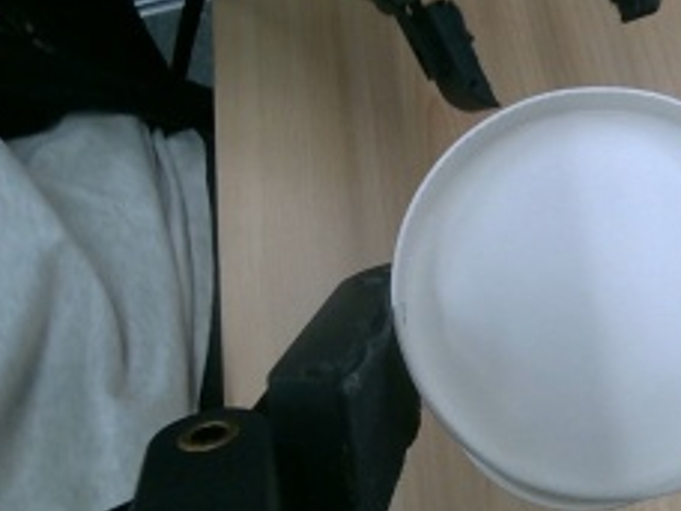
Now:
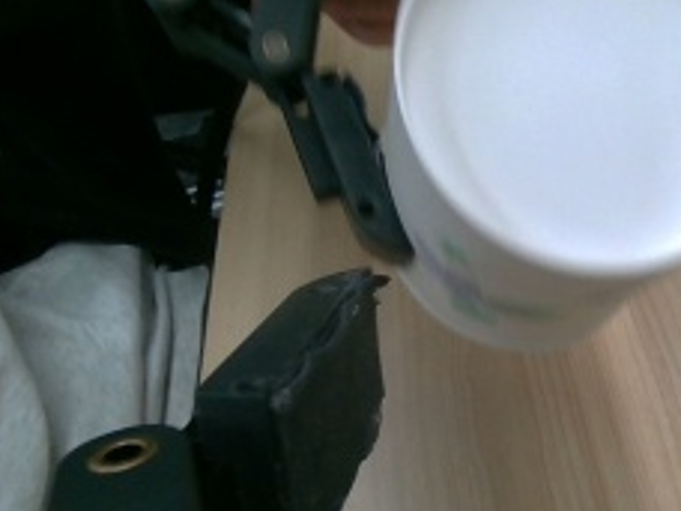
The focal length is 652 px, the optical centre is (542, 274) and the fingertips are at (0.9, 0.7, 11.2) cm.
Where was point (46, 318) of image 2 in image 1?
[79, 195]
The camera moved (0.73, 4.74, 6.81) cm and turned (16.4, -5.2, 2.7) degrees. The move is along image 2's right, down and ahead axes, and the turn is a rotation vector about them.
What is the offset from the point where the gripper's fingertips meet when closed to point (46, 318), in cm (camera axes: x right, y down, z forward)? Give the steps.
Match in image 1: (79, 195)
Lens distortion: small
Corrected for the turn = (79, 195) rotated by (-16.4, 5.2, -2.7) degrees = (160, 402)
Parallax in x = 160 - 46 = 114 px
Pixels from centre = 160 - 542 = -382 px
Depth = (focal length * move right - pixels from centre * move ahead) / parallax = (652 * 0.73 - (-382) * 6.81) / 114 = (475.96 - (-2601.42)) / 114 = 3077.38 / 114 = 27.0 cm
Right of the camera: about -20.8 cm
Down from the camera: about 1.8 cm
Offset = (right, down, depth) - fingertips = (-20.8, 1.8, 27.0) - (0.9, 0.7, 11.2) = (-21.7, 1.1, 15.8) cm
Would the fingertips close on that exact spot? no
